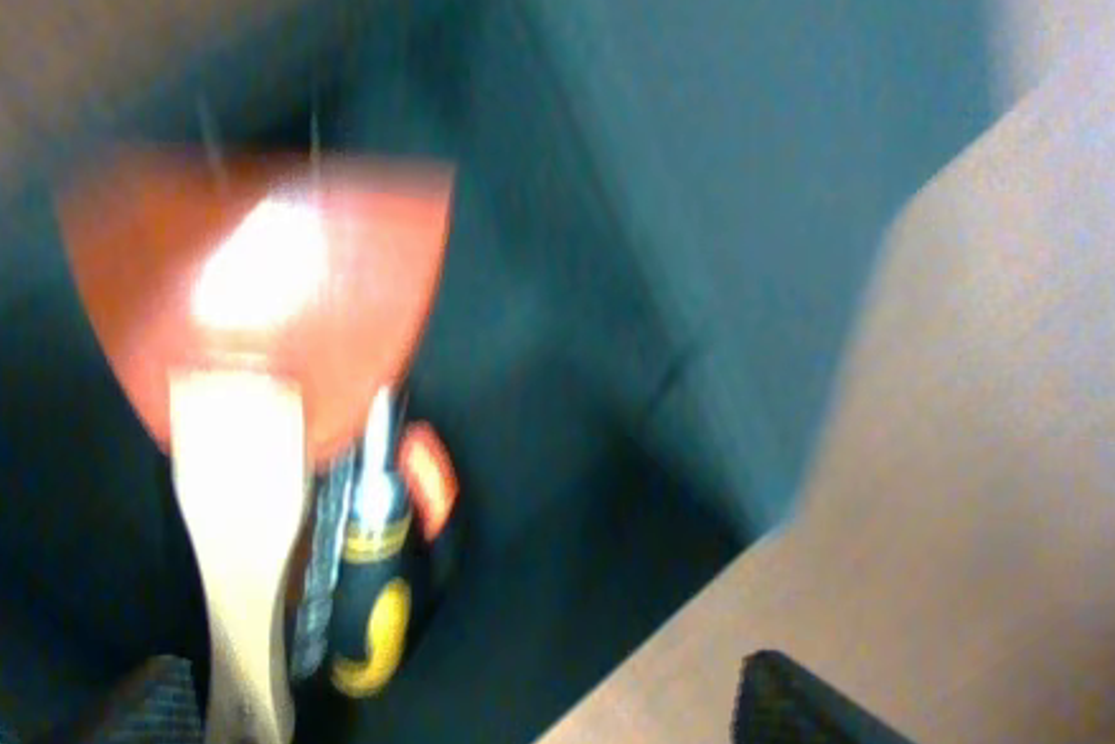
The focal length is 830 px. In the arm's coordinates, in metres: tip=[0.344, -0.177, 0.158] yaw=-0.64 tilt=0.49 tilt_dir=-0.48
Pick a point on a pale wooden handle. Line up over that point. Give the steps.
Pale wooden handle: at (242, 473)
Spot straight below the gripper: (212, 358)
Offset right in the image ≈ 0.003 m
Offset up in the image ≈ -0.030 m
Image right, in the arm's axes = (cos(yaw), sin(yaw)) = (cos(-0.64), sin(-0.64)) = (0.802, -0.597)
Image up, in the arm's axes = (-sin(yaw), cos(yaw)) = (0.597, 0.802)
Move = offset right × image right + offset up × image up = 0.003 × (0.802, -0.597) + (-0.030) × (0.597, 0.802) = (-0.016, -0.026) m
Goal = tip + move = (0.344, -0.177) + (-0.016, -0.026) = (0.328, -0.203) m
Distance to move = √((-0.016)² + (-0.026)²) = 0.031 m
Already lined up (within 0.02 m)? 0.031 ≥ 0.02, so no
